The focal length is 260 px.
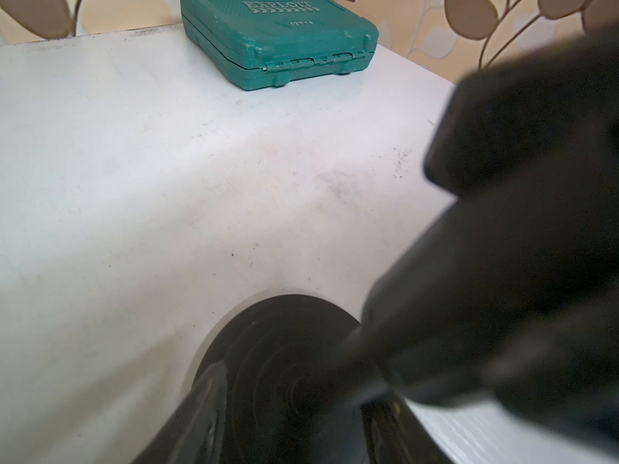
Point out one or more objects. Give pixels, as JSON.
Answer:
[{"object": "dark pole", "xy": [350, 355]}]

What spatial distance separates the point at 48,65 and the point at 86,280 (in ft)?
0.905

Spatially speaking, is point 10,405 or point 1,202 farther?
point 1,202

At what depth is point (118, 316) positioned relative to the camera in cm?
14.7

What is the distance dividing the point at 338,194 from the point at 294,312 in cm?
12.6

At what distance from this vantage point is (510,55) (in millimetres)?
481

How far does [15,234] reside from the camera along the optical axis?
0.524 feet

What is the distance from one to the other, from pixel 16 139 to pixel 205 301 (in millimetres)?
218

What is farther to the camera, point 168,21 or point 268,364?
point 168,21

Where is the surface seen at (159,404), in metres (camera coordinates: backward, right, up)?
(-0.129, -0.078, -0.084)

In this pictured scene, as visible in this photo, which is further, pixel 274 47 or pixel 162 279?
pixel 274 47

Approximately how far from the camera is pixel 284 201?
0.230m

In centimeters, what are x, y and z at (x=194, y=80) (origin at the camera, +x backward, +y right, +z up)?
(-31.4, -14.4, 17.7)

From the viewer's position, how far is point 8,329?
131 mm

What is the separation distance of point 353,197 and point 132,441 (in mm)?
222

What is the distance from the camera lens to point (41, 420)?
11.5 cm

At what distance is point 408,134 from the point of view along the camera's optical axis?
342mm

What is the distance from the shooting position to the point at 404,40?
574 mm
